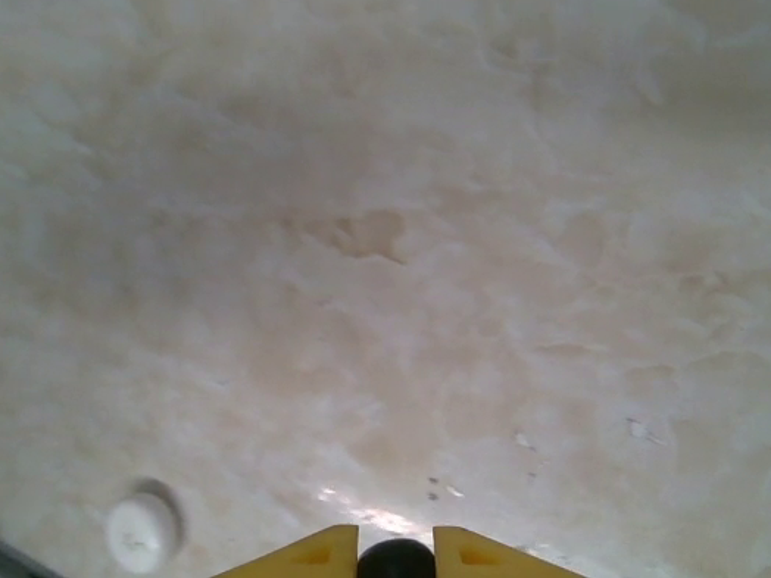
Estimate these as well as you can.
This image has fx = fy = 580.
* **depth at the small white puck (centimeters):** 35.0
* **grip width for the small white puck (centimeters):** 4.5
